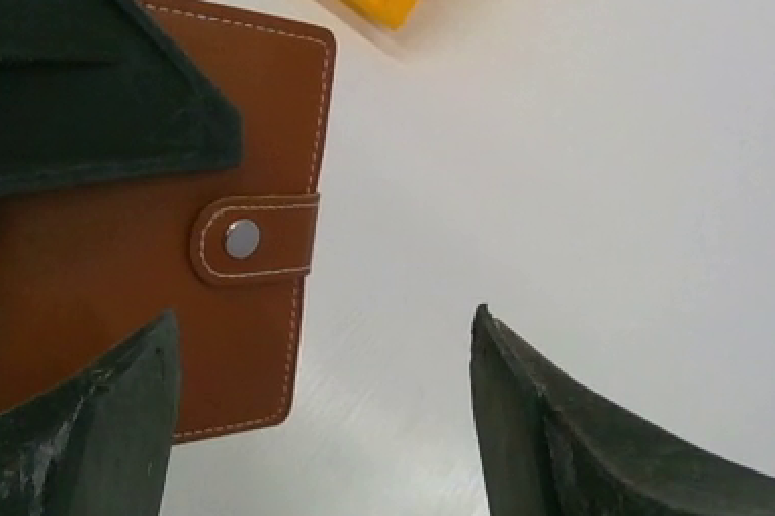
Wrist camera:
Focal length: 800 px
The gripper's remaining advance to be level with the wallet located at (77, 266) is 0.9 inches.
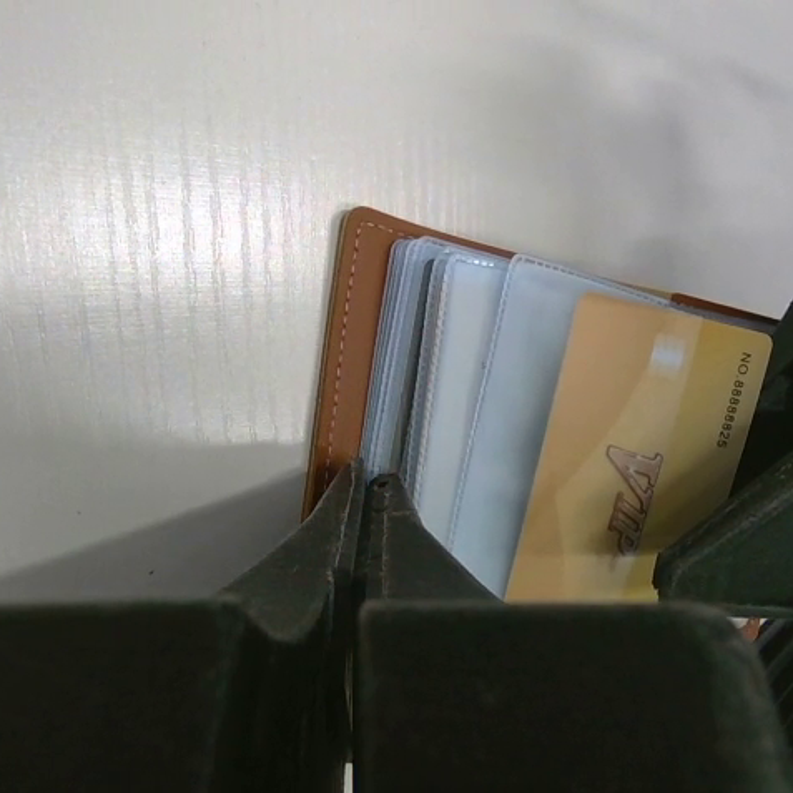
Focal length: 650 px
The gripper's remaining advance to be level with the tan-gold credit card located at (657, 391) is 0.9 inches.
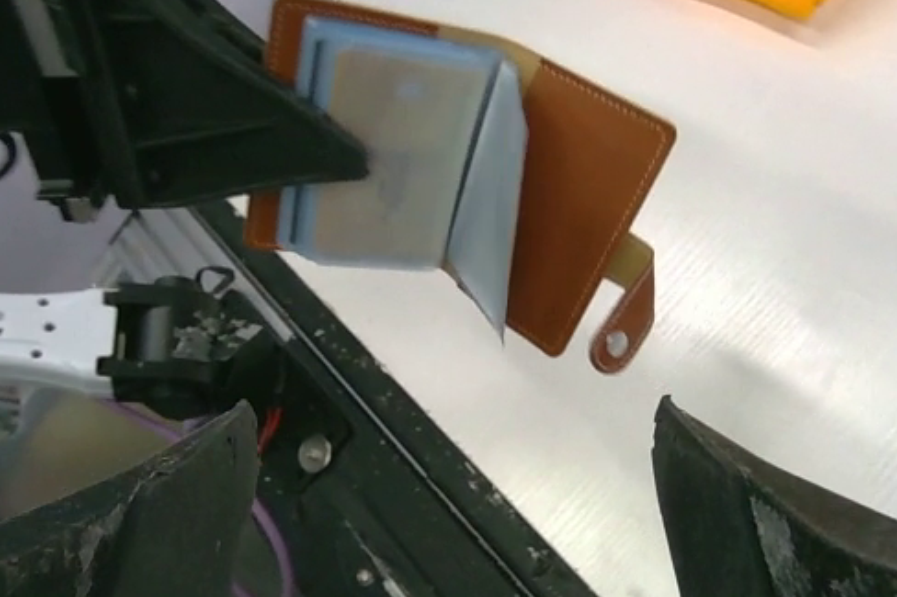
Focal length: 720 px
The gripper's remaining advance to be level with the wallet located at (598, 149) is 5.2 inches.
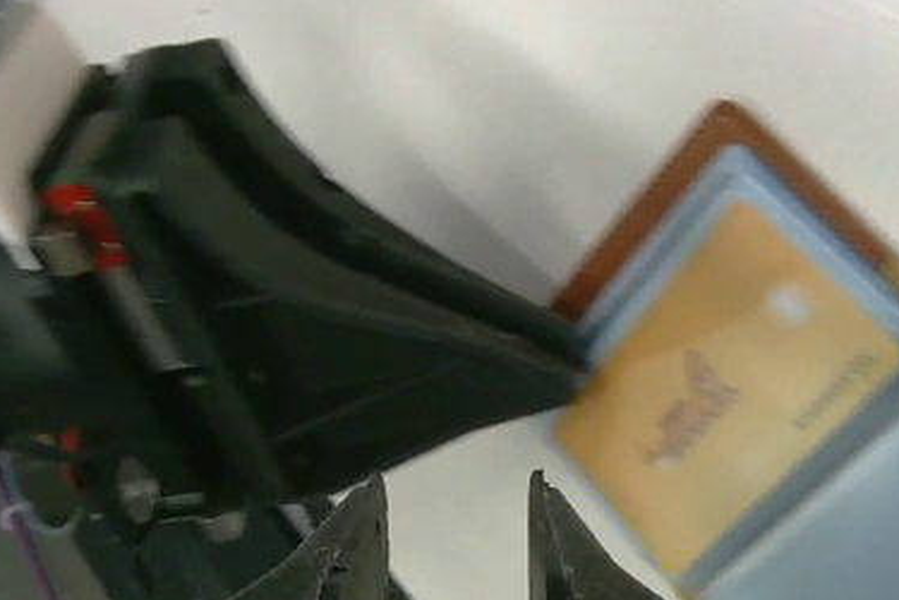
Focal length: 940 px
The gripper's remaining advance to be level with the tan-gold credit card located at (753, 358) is 2.7 inches.
